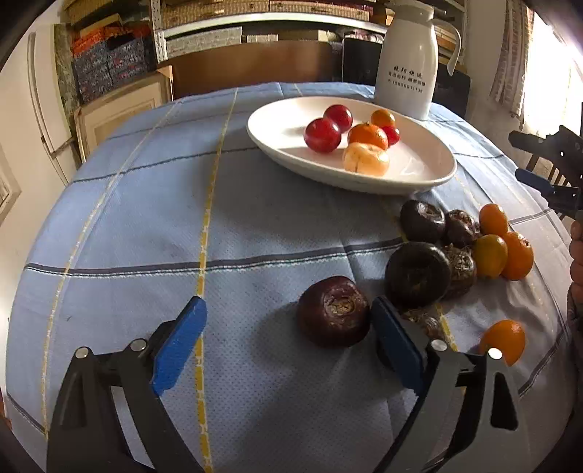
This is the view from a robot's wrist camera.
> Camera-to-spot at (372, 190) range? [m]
Around 0.169m.
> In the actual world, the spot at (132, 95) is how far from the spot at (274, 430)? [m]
Around 1.314m.
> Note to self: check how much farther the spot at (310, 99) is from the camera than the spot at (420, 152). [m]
Around 0.057m.
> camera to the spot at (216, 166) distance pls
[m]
Around 0.235m.
